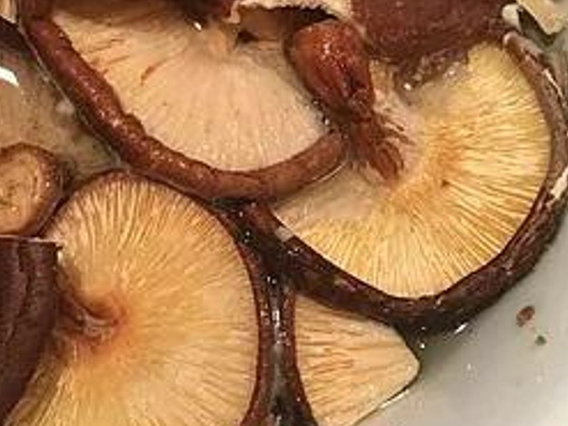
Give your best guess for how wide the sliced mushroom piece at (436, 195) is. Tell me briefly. 48 millimetres
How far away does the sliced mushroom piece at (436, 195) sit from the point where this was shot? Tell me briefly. About 390 millimetres from the camera.
